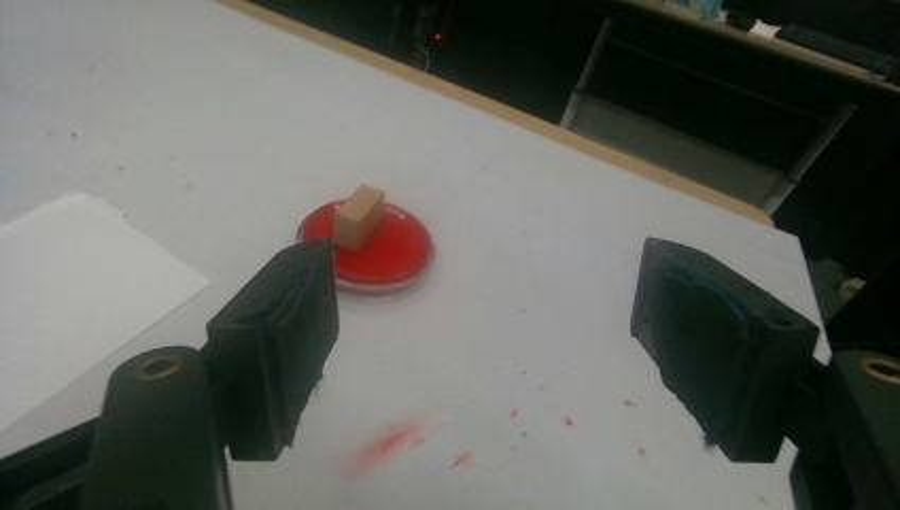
Operator: Need to know how long the block at pixel (359, 215) is before moving on. [centimetres]
Robot: approximately 4.0 cm
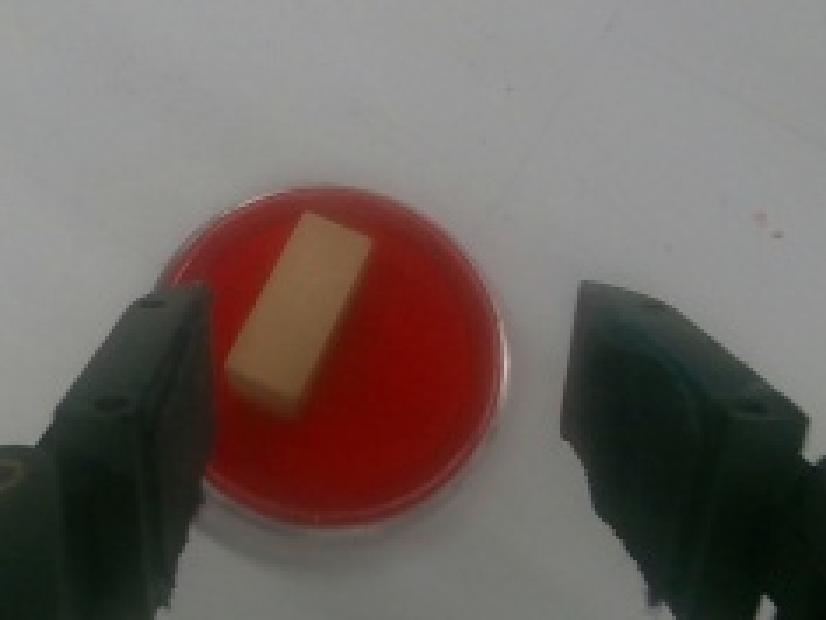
Operator: Need to know how long the small tan block at pixel (295, 313) is before moving on. [centimetres]
Robot: approximately 3.8 cm
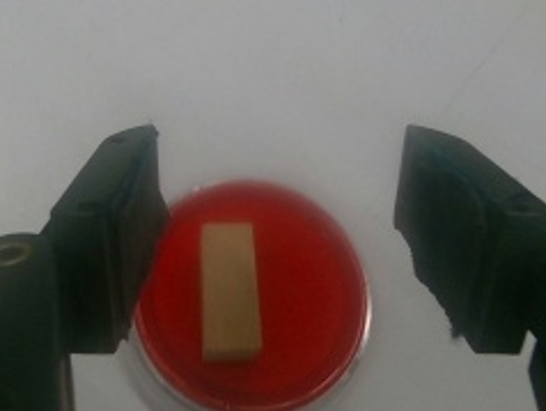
Operator: Need to know how long the small wooden stamp block at pixel (230, 288) is before moving on. [centimetres]
Robot: approximately 3.6 cm
